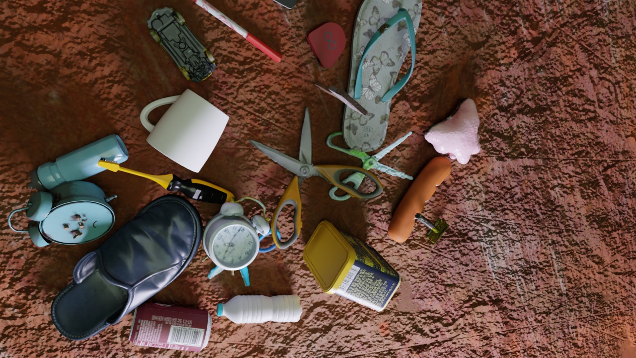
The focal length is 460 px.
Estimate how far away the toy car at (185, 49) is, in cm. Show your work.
Opposite edges: (154, 10), (208, 76)
True size ≈ 11.5 cm
Size in the image = sqrt((208 - 154)^2 + (76 - 10)^2) = 85 px
Distance = focal length * true size / size in the image = 460 * 11.5 / 85 = 62.2 cm
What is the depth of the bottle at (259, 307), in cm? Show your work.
Opposite edges: (217, 310), (302, 308)
True size ≈ 14.0 cm
Size in the image = sqrt((302 - 217)^2 + (310 - 308)^2) = 85 px
Distance = focal length * true size / size in the image = 460 * 14.0 / 85 = 75.8 cm
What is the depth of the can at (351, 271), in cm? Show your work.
Opposite edges: (306, 244), (392, 296)
True size ≈ 15.9 cm
Size in the image = sqrt((392 - 306)^2 + (296 - 244)^2) = 100 px
Distance = focal length * true size / size in the image = 460 * 15.9 / 100 = 73.1 cm
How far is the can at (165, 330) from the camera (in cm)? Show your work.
Opposite edges: (131, 323), (210, 333)
True size ≈ 12.3 cm
Size in the image = sqrt((210 - 131)^2 + (333 - 323)^2) = 80 px
Distance = focal length * true size / size in the image = 460 * 12.3 / 80 = 70.7 cm
